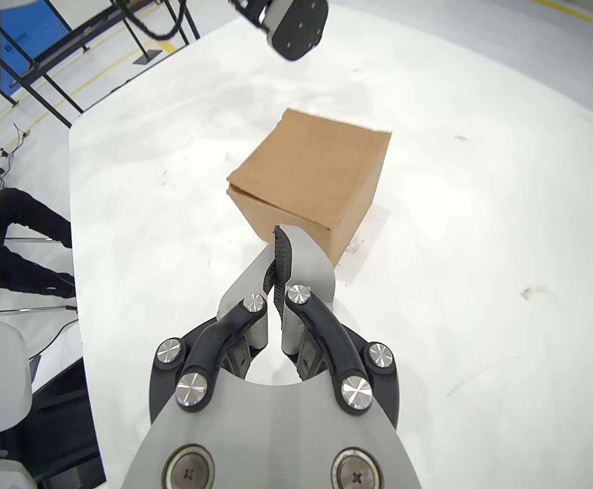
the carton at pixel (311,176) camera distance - 0.15 metres
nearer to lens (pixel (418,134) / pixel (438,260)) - Pixel (438,260)
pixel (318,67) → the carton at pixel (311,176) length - 0.30 metres
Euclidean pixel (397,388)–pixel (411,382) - 0.11 metres
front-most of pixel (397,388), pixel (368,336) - Pixel (397,388)
